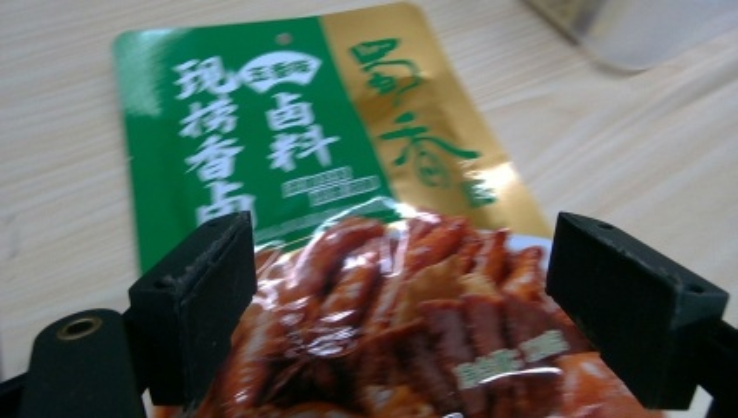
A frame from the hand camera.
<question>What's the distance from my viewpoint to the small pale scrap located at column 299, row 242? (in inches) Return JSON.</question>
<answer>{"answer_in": null}</answer>
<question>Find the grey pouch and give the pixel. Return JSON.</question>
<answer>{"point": null}</answer>
